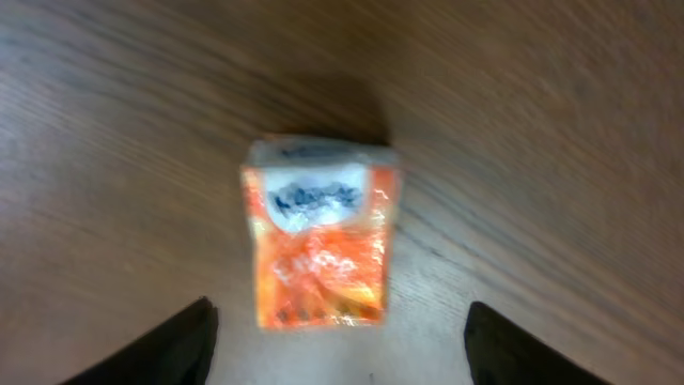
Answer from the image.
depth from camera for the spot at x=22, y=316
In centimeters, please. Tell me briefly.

Measured from the camera, the spot at x=22, y=316 is 17.5 cm away.

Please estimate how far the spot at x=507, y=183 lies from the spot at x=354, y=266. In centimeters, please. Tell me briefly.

Measured point to point, the spot at x=507, y=183 and the spot at x=354, y=266 are 7.4 cm apart.

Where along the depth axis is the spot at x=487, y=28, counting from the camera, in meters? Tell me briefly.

The distance between the lens and the spot at x=487, y=28 is 0.119 m.

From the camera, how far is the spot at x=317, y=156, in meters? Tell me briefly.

Measured from the camera, the spot at x=317, y=156 is 0.123 m away.

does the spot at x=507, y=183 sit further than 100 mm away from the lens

Yes.

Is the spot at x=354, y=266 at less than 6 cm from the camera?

No.

